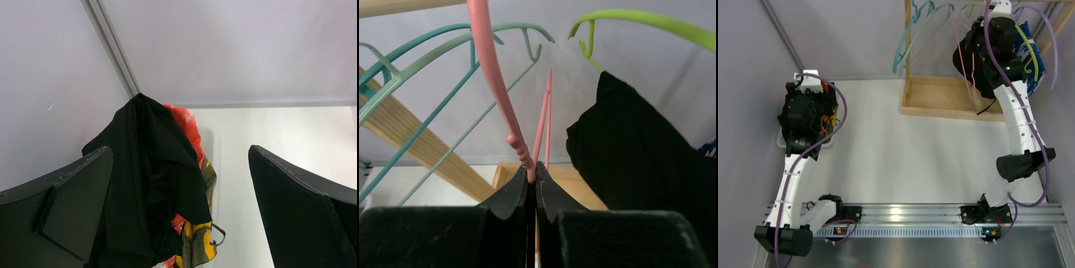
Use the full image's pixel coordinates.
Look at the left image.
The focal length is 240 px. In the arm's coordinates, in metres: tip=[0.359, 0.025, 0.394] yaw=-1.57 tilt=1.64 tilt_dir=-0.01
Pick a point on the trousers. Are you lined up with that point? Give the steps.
Trousers: pixel (144, 176)
Going straight down, the gripper lands at: (214, 258)
Error right in the image ≈ -0.075 m
Error up in the image ≈ 0.074 m
Image right, in the arm's axes = (cos(yaw), sin(yaw)) = (cos(-1.57), sin(-1.57)) = (0.001, -1.000)
Image up, in the arm's axes = (-sin(yaw), cos(yaw)) = (1.000, 0.001)
Move = error right · image right + error up · image up = -0.075 · (0.001, -1.000) + 0.074 · (1.000, 0.001) = (0.074, 0.075) m
Goal = tip + move = (0.359, 0.025) + (0.074, 0.075) = (0.433, 0.100) m
Distance to move = √(0.074² + 0.075²) = 0.105 m
Lined up (within 0.02 m)? 0.105 ≥ 0.02, so no
